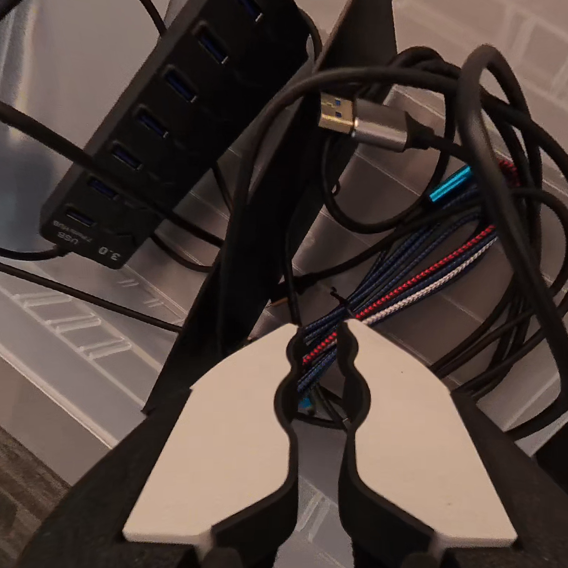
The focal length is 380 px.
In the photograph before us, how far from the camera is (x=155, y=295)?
0.28 meters

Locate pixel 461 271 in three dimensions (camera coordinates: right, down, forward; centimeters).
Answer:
(8.6, -0.4, 17.9)

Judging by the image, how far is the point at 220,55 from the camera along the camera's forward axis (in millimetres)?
196

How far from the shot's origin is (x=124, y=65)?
275 mm

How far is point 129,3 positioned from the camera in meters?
0.27

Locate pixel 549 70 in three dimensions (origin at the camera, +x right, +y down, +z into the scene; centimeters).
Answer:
(8.7, -6.7, 13.0)

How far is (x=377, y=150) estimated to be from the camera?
212mm

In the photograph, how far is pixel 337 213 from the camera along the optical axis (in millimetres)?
174

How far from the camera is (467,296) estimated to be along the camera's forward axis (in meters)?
0.19

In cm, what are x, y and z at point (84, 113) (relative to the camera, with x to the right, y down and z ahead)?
(-12.5, -10.4, 29.1)

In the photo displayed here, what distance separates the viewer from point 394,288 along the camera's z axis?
0.18 meters

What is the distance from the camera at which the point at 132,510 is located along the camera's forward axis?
0.209 feet
